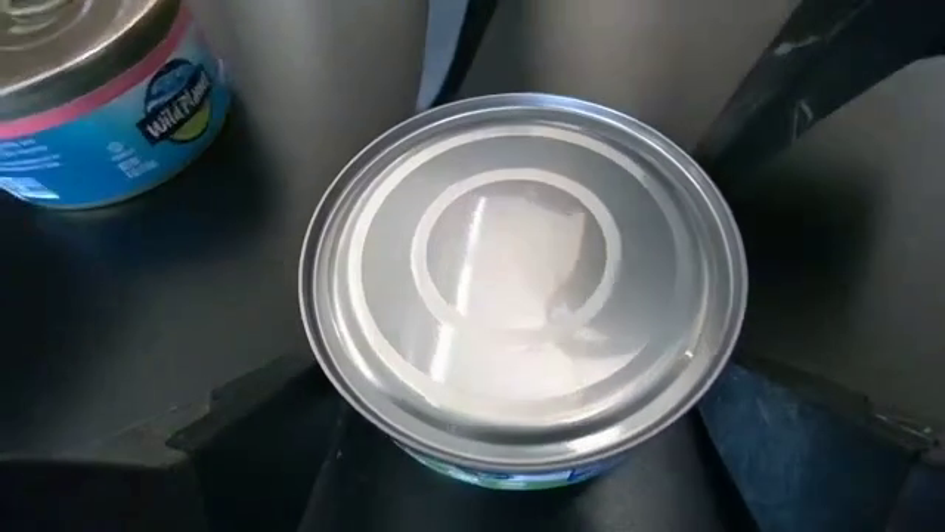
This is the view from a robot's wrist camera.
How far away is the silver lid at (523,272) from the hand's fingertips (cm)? 3.0 cm
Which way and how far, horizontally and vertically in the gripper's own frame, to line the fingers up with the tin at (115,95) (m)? 0.109 m left, 0.056 m up
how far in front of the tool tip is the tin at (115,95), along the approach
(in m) 0.041 m
